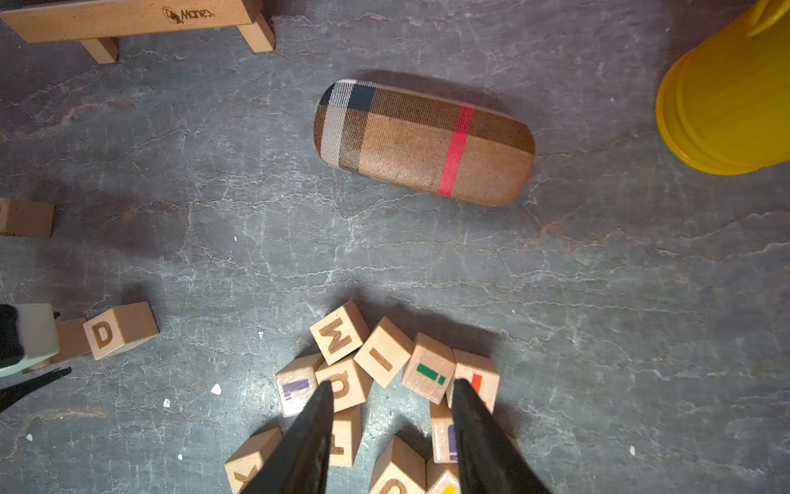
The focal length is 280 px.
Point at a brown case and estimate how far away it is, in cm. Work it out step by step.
Pixel: (434, 145)
Endpoints: (315, 116), (531, 167)
Size in the image = √((531 − 315)² + (167 − 116)²) = 222 px
Actual size ≈ 15.8 cm
Depth = focal length × actual size / size in the image = 280 × 15.8 / 222 = 19.9 cm
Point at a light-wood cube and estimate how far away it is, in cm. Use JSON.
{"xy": [121, 328], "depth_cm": 22.2}
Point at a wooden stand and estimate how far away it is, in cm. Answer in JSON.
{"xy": [91, 21], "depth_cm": 20.6}
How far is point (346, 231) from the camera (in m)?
0.234
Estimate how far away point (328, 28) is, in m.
0.242
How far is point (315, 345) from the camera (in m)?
0.233
